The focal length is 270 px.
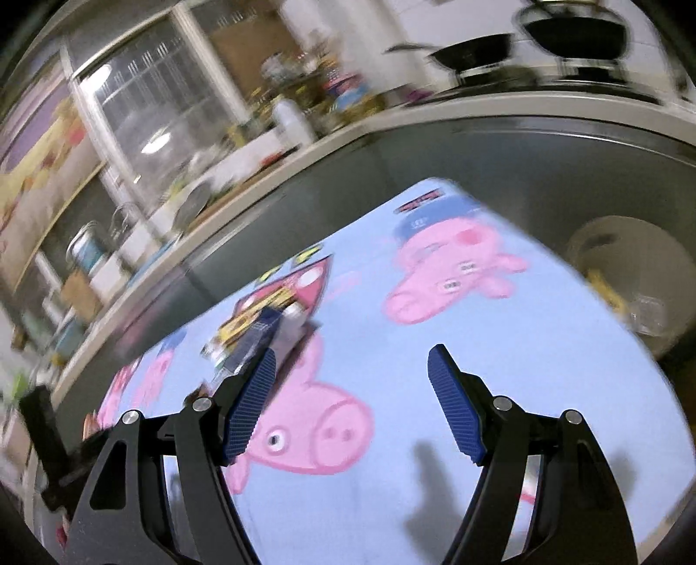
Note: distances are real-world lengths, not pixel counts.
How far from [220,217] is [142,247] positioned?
66.1 centimetres

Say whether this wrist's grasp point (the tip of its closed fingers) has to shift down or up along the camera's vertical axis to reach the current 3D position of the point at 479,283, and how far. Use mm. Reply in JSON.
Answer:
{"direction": "up", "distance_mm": 38}

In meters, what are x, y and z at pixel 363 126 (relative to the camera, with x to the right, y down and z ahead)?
(0.047, -0.557, 0.824)

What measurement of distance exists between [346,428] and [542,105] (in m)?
0.609

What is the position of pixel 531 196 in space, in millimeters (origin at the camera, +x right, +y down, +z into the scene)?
(430, -209, 506)

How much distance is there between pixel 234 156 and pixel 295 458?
4.146 ft

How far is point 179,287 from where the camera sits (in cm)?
70.7

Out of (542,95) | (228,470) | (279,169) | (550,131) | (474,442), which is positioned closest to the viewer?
(474,442)

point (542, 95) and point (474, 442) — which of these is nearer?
point (474, 442)

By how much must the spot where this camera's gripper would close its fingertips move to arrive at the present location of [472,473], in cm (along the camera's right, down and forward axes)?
(8.7, 10.0, 1.5)

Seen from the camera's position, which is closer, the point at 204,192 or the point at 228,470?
the point at 228,470

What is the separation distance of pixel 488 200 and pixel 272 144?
39.10 inches

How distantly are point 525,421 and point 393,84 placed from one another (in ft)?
4.604

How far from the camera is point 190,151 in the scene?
112.1 cm

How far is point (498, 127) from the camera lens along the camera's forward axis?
456mm

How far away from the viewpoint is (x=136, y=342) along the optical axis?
2.186ft

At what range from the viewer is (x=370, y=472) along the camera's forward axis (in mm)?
178

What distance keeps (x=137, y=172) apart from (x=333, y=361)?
4.849 ft

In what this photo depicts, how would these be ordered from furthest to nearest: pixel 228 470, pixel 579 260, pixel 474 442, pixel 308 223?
1. pixel 308 223
2. pixel 579 260
3. pixel 228 470
4. pixel 474 442

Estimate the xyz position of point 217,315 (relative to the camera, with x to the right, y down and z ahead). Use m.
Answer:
(-0.269, 0.063, 0.492)

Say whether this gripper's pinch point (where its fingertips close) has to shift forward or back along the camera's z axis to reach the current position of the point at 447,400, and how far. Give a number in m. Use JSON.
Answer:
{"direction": "back", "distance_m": 0.036}

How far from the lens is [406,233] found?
0.383 metres

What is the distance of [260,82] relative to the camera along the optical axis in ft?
3.485

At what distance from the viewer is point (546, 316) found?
0.638ft

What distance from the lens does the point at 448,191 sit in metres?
0.403

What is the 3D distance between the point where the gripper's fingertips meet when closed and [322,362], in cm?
16.5
